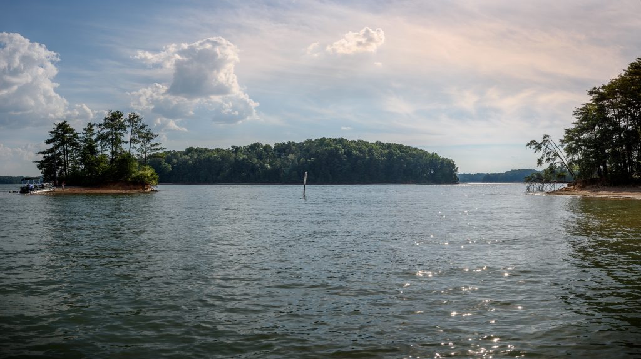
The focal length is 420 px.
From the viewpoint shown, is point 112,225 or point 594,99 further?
point 594,99

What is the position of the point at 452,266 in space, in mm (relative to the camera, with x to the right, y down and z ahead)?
(5160, 3420, 16406)

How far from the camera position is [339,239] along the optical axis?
24141 mm

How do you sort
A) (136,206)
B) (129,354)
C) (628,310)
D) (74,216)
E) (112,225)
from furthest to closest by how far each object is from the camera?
(136,206), (74,216), (112,225), (628,310), (129,354)

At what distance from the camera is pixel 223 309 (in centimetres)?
1108

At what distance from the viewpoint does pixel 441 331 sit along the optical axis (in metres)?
9.29

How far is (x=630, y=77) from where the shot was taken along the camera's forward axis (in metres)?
64.8

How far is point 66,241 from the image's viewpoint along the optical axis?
77.4 ft

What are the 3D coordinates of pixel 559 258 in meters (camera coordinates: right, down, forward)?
(10.24, 3.39, 17.92)

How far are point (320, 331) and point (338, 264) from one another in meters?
7.63

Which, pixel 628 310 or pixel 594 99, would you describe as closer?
pixel 628 310

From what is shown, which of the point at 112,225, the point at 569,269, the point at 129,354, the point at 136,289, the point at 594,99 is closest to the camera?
the point at 129,354

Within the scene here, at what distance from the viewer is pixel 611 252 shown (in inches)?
743

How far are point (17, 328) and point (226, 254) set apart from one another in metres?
10.1

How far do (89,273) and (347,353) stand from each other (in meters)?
11.7

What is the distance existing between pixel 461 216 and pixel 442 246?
19450mm

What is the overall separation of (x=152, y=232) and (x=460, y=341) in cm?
2331

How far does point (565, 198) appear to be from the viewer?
228 ft

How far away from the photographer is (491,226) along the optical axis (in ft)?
100

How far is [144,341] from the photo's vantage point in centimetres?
894

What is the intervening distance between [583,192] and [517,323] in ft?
270

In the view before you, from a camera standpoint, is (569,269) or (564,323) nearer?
(564,323)

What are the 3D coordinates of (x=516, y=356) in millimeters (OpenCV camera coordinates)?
(3714, 3369, 7953)
